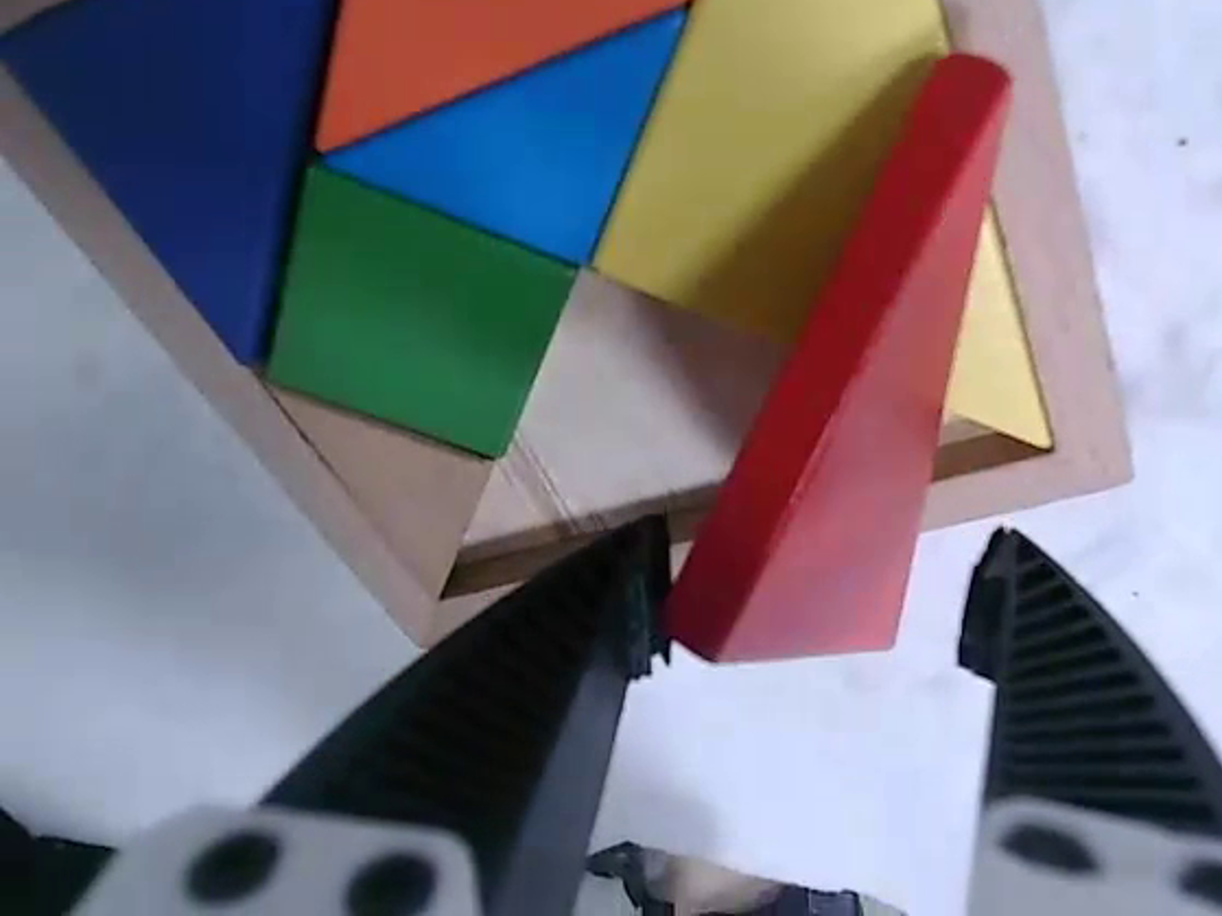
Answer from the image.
Sweeping a vertical line from the image's left edge toward its right, would it reach the yellow triangle located at (814, 31) before the green square located at (416, 324)? Answer: no
A person stands in front of the camera, facing it. Which of their hands, left or right, is farther from the green square located at (416, 324)? Answer: left
If a tracker's offset is estimated x minus true x (rightward positive), and it put the estimate on the dark blue triangle located at (178, 73) when the truth was the yellow triangle located at (814, 31), is the offset negative or positive? Answer: negative
Which side edge, left or right, could the red wooden triangle located at (799, 488) reach only after the longer sideways trip? Answer: left
Sorting detections by x ascending, would the red wooden triangle located at (799, 488) come before or after an object sitting exactly at the image centre? Answer: after
If the wrist camera were rolled a full turn about its viewing axis before the shot, which side of the light blue triangle located at (521, 160) would the dark blue triangle located at (178, 73) appear on, right or left? Answer: left
